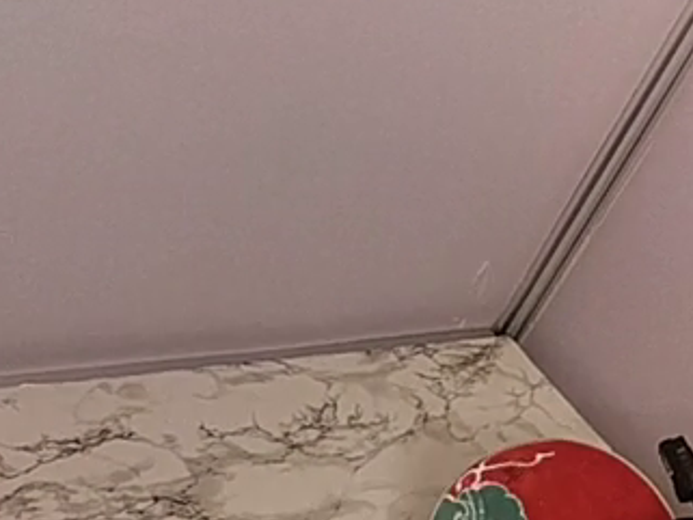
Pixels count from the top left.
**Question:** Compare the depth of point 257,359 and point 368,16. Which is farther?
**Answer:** point 257,359

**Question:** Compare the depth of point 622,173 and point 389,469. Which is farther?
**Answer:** point 622,173

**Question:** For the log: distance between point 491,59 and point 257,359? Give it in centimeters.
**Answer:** 36.8 cm

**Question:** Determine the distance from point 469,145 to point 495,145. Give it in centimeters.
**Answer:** 3.7 cm

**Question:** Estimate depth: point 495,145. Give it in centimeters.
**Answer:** 74.2 cm

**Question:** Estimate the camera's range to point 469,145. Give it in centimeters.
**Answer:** 72.2 cm

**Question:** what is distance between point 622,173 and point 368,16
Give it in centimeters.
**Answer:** 42.8 cm

